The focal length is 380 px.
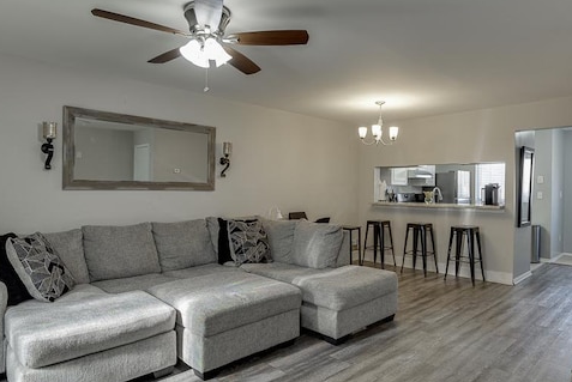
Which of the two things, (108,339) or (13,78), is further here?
(13,78)

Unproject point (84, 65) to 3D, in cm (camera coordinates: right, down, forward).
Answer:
(-185, -116, 348)

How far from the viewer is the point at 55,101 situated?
3.48m

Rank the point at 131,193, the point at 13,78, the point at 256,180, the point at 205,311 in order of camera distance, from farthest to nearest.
the point at 256,180 → the point at 131,193 → the point at 13,78 → the point at 205,311

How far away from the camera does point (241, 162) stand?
4.89m

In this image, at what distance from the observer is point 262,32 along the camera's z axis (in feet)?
6.99

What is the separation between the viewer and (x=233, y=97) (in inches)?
181

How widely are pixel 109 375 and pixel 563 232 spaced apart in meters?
7.95

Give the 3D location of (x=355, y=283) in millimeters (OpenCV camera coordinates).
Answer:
(602, 797, 3236)

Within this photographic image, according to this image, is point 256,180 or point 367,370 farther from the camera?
point 256,180

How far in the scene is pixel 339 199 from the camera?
636 centimetres

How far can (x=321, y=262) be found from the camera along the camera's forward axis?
3.64 meters

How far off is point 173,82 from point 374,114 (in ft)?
9.81

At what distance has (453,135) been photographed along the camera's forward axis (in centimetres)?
550

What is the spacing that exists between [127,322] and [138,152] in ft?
7.07

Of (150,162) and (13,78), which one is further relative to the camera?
(150,162)

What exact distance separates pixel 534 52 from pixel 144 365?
147 inches

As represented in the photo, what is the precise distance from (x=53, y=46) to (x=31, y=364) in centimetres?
236

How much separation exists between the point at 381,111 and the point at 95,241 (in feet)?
13.2

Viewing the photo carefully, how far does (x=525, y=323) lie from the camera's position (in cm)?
354

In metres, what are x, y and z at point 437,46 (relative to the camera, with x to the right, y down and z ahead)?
(1.17, -1.13, 2.90)

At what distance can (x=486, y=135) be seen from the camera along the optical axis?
5192 millimetres

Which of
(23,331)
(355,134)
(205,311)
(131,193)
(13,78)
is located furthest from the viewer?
(355,134)
